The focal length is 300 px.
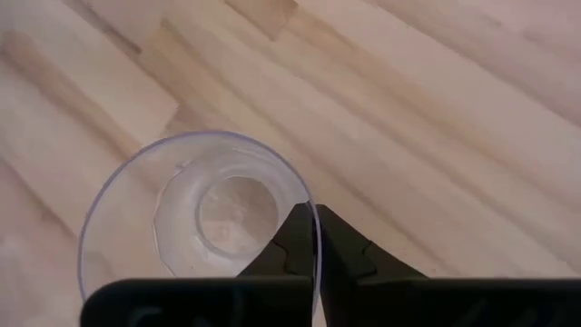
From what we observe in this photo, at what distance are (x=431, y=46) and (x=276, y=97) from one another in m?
0.100

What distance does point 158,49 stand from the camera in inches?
8.62

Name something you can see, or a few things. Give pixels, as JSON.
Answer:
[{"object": "clear plastic cup", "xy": [196, 218]}]

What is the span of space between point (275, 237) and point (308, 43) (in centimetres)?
15.3

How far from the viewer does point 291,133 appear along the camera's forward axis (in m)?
0.194

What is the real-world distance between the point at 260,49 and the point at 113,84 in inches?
4.72

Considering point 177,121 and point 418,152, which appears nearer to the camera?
point 418,152

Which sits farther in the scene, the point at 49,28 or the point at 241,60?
the point at 49,28

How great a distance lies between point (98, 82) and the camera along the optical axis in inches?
9.08

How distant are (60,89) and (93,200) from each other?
97mm

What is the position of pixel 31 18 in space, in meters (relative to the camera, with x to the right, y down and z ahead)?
(-0.221, -0.125, 0.251)

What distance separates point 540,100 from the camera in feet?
0.530

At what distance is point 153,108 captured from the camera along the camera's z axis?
21.7 centimetres

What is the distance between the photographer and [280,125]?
0.643ft

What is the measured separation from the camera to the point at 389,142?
0.590ft

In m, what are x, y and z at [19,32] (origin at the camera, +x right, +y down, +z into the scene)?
(-0.234, -0.115, 0.254)

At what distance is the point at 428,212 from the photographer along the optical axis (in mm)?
173

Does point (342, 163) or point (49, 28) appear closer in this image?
point (342, 163)
